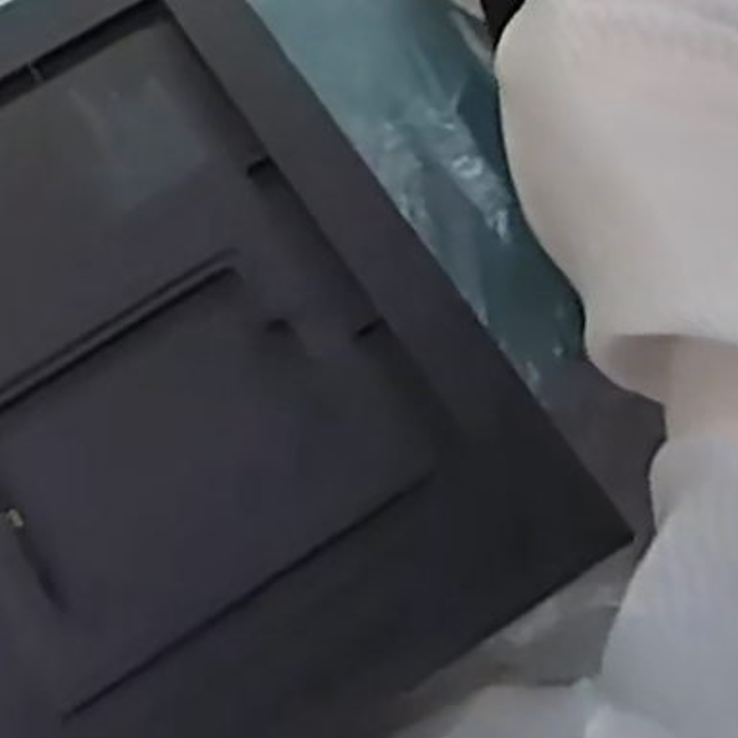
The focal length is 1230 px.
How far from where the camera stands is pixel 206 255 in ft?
1.481

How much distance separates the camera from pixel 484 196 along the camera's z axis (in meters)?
0.492

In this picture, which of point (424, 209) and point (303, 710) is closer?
point (303, 710)

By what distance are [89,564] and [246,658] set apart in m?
0.062

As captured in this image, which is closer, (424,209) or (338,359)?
(338,359)

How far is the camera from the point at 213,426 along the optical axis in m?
0.436

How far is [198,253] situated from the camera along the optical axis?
1.482 ft

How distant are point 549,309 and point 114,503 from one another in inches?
7.03

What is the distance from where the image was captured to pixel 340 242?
1.497 ft

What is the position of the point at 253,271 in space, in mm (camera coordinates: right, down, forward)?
(-43, -36, 451)

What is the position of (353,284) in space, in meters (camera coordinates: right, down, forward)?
(-0.006, -0.031, 0.451)

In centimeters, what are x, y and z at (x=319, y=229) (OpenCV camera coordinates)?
(-1.9, -5.2, 45.8)

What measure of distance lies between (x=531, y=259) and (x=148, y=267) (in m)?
0.148

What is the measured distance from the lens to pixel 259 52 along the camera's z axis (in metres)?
0.473

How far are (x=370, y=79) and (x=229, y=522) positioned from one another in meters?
0.195

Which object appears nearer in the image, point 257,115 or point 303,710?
point 303,710

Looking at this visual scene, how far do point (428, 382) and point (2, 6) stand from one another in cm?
22.5

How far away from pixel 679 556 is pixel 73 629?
0.214 metres

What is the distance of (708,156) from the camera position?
36.6 centimetres

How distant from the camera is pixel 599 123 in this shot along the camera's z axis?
38.9cm

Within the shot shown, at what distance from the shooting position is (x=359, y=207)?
18.19 inches
